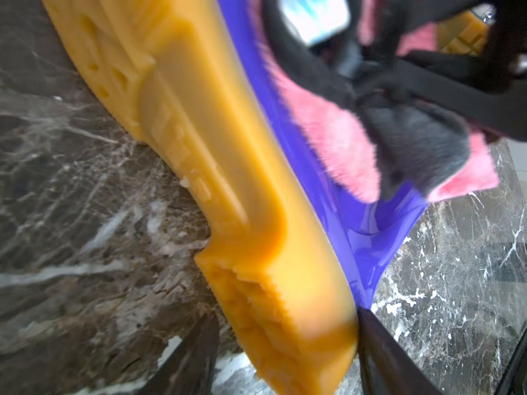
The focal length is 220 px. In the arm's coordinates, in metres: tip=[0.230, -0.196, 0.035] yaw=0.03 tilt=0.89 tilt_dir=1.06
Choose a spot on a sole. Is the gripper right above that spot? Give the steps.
Sole: at (152, 54)
Spot straight below the gripper: (285, 322)
Gap right in the picture ≈ -0.061 m
Gap up in the picture ≈ 0.072 m
Picture right, in the arm's axes = (cos(yaw), sin(yaw)) = (cos(0.03), sin(0.03)) = (1.000, 0.030)
Picture up, in the arm's axes = (-sin(yaw), cos(yaw)) = (-0.030, 1.000)
Move = gap right × picture right + gap up × picture up = -0.061 × (1.000, 0.030) + 0.072 × (-0.030, 1.000) = (-0.063, 0.070) m
Goal = tip + move = (0.230, -0.196) + (-0.063, 0.070) = (0.167, -0.126) m
Length of the move = √((-0.063)² + 0.070²) = 0.094 m
Lined up (within 0.02 m)? 0.094 ≥ 0.02, so no
